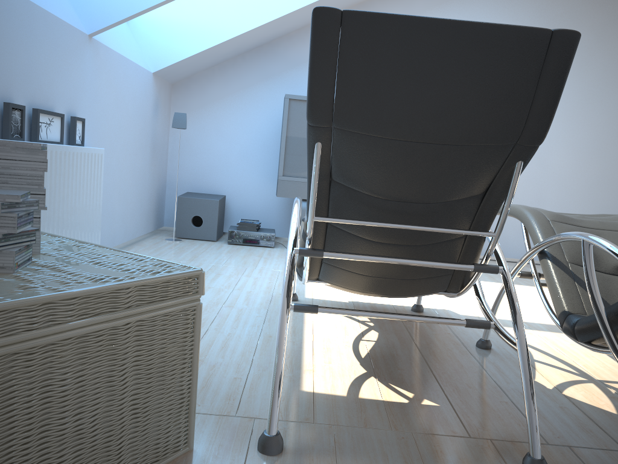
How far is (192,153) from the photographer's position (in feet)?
18.2

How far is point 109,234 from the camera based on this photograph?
4092mm

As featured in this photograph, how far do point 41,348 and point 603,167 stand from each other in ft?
19.1

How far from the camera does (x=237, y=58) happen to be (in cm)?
543

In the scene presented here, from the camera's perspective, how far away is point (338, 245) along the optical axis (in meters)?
2.01

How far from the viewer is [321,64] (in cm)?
152

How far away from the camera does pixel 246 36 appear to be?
4.88 metres

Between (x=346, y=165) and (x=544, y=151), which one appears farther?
(x=544, y=151)

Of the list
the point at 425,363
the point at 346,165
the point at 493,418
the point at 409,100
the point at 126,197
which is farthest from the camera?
the point at 126,197

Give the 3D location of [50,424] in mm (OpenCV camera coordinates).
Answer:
(-527, 392, 1093)

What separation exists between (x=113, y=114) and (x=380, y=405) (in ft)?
10.0

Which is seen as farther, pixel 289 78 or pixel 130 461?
pixel 289 78

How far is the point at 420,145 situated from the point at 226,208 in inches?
164

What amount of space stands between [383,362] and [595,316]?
0.91 m

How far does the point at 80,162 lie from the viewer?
3.18 metres

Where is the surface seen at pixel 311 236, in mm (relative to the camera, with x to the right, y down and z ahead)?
(10, 16, 1876)

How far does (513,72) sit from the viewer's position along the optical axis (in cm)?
151

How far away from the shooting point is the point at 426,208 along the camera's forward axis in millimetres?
1831

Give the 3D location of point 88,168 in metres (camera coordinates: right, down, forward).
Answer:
(-1.36, -0.39, 3.29)

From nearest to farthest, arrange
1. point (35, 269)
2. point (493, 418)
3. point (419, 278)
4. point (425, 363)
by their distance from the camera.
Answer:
point (35, 269)
point (493, 418)
point (419, 278)
point (425, 363)

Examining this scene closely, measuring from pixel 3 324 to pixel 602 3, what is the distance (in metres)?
6.11

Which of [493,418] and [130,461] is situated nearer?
[130,461]

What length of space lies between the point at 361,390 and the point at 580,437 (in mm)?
745
